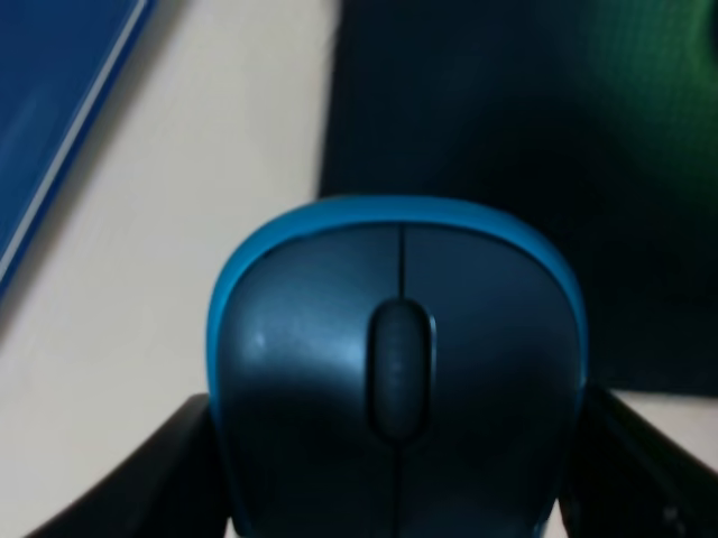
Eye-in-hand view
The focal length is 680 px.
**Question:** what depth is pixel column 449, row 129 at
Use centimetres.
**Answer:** Somewhere near 20.9 centimetres.

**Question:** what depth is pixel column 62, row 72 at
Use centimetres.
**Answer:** Somewhere near 20.2 centimetres.

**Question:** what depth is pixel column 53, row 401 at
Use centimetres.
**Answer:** Somewhere near 23.0 centimetres.

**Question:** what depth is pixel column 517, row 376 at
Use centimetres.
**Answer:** Somewhere near 9.5 centimetres.

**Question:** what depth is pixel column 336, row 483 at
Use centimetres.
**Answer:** Somewhere near 9.7 centimetres.

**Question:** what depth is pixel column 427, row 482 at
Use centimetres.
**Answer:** Somewhere near 9.6 centimetres.

